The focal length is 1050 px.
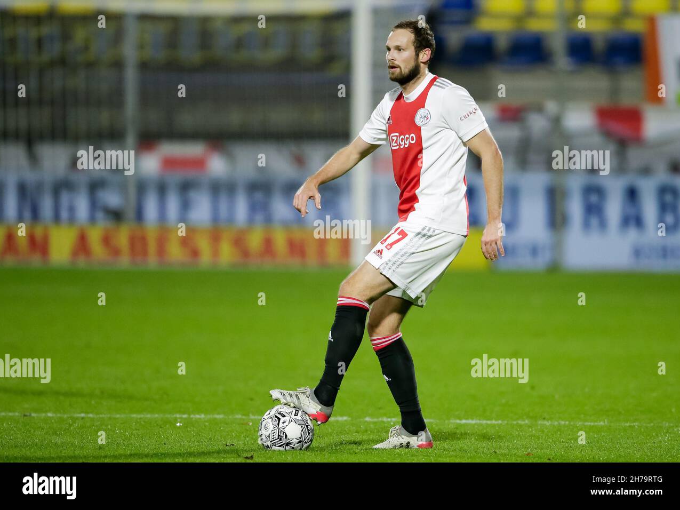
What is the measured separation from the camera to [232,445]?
560 centimetres

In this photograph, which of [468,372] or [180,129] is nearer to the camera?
[468,372]

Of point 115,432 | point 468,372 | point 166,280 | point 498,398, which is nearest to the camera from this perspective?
point 115,432

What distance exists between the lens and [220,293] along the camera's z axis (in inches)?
648

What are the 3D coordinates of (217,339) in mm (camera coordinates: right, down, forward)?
(-1330, 916, 11402)

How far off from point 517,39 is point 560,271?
363 inches

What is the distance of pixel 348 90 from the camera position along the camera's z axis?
26156mm

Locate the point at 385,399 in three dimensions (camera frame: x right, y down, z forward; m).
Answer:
(0.34, 1.07, 7.76)

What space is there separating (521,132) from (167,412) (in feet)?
65.5

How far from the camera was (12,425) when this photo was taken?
6294 millimetres

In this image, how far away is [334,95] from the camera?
26766 mm

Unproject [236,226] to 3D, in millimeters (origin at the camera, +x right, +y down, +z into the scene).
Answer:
(-2258, -619, 22833)

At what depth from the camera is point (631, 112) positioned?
84.0 ft

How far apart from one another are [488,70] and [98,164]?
10457mm

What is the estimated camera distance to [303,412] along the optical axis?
17.8ft

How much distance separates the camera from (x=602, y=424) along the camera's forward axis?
669 centimetres

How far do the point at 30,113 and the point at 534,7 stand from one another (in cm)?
1407

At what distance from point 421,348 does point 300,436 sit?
18.4 feet

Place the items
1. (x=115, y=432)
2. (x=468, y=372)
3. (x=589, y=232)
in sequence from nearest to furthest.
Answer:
(x=115, y=432), (x=468, y=372), (x=589, y=232)

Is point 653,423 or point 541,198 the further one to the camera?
point 541,198

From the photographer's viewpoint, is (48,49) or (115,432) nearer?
(115,432)

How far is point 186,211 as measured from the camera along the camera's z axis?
79.7ft

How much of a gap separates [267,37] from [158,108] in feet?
11.2
